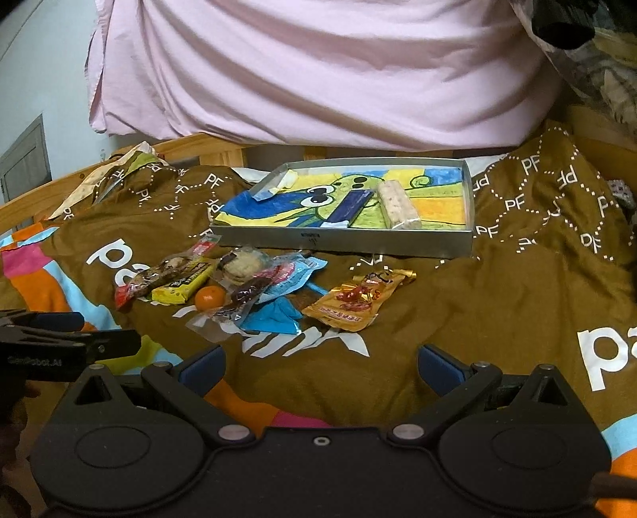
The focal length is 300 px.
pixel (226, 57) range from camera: 47 centimeters
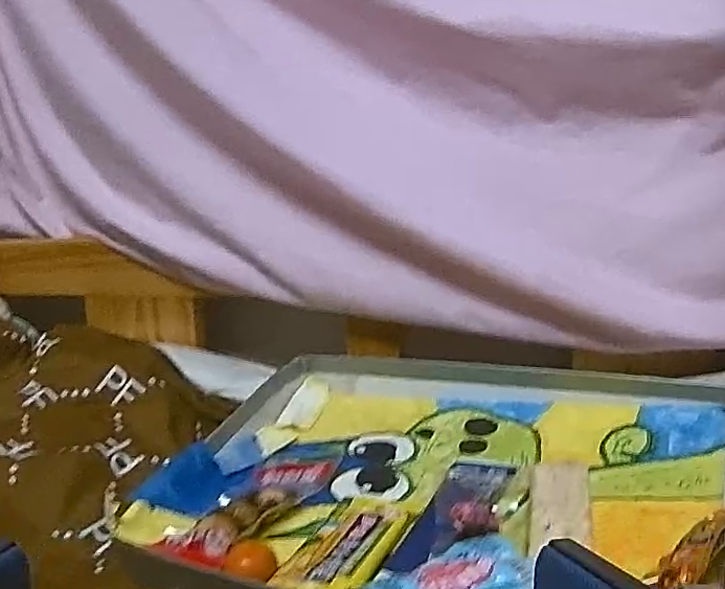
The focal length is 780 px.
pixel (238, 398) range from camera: 63 centimeters
